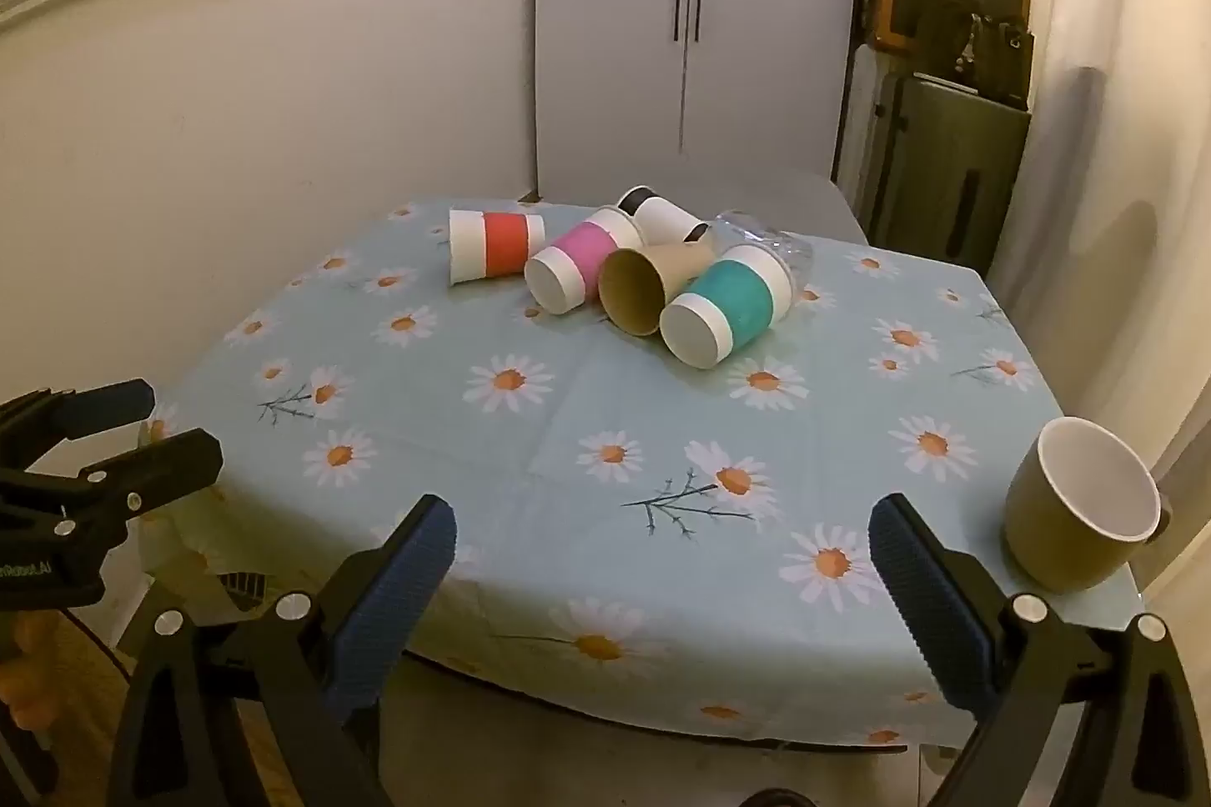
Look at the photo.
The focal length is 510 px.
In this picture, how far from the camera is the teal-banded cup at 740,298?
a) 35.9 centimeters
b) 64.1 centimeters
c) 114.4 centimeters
a

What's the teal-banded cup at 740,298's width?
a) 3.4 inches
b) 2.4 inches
b

